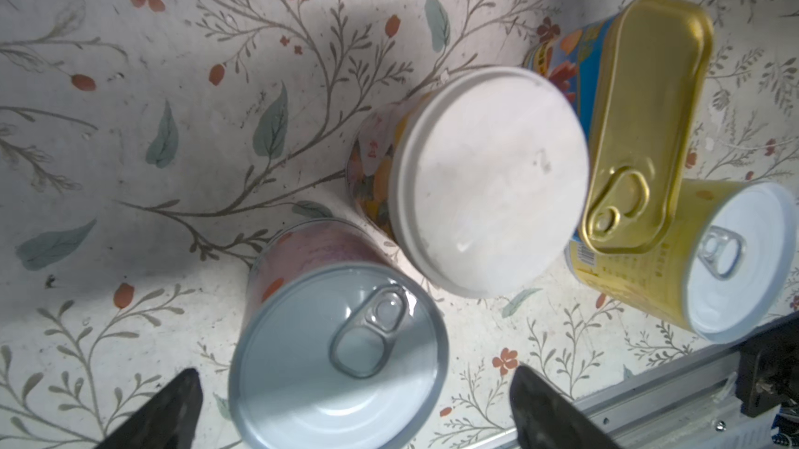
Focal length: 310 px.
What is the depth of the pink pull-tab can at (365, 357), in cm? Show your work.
Actual size: about 7.4 cm
Edges: (240, 332), (446, 374)
Apparent size = sqrt((446 - 240)^2 + (374 - 332)^2) = 210 px
Depth = focal length * actual size / apparent size = 310 * 7.4 / 210 = 10.9 cm
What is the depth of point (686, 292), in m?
0.140
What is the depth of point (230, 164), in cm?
14.1
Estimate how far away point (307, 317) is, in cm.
9.8
